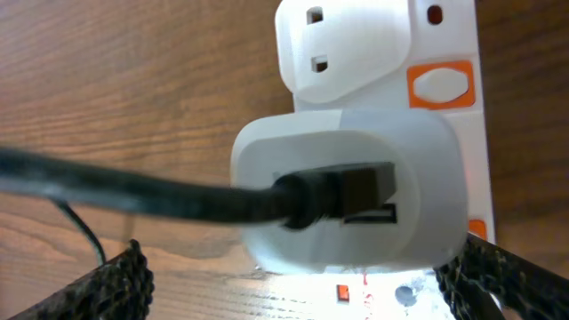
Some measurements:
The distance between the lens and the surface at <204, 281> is 17.1 centimeters.
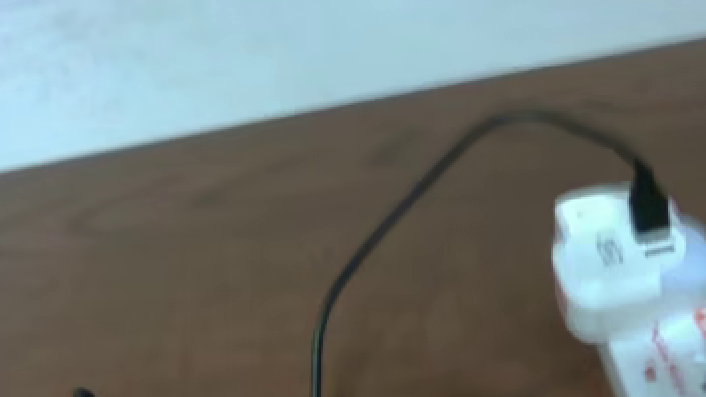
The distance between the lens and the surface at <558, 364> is 30.7 centimeters.
